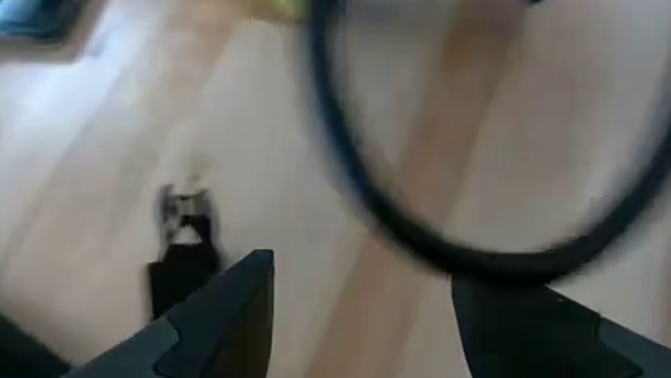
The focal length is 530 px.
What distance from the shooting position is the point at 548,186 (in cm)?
21.0

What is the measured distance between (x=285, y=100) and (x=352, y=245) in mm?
78

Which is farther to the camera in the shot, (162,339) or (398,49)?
(398,49)

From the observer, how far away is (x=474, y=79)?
0.771 feet

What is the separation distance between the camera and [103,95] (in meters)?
0.260

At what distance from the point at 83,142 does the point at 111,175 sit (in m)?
0.026

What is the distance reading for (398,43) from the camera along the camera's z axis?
24.9 cm

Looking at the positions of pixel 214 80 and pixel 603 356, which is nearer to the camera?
pixel 603 356

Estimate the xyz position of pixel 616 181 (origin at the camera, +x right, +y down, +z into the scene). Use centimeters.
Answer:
(10.9, -0.3, 20.7)

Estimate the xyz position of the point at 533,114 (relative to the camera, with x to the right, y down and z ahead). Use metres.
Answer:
(0.083, -0.031, 0.224)

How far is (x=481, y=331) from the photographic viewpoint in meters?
0.092

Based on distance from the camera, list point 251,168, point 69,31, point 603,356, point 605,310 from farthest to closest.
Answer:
point 69,31 > point 251,168 > point 605,310 > point 603,356

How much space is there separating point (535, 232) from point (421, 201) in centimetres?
4.5

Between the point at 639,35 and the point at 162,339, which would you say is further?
the point at 639,35

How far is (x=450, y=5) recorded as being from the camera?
0.253 m

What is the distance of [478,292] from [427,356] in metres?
0.107

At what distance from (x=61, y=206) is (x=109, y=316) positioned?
0.061 m

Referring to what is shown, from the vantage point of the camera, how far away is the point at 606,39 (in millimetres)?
234

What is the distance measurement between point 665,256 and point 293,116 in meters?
0.157

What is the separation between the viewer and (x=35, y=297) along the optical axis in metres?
0.220

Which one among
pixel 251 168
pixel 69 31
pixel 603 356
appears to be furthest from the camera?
pixel 69 31

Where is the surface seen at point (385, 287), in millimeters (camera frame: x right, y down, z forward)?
(19, 37, 202)

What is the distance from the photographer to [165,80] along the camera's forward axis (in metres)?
0.258
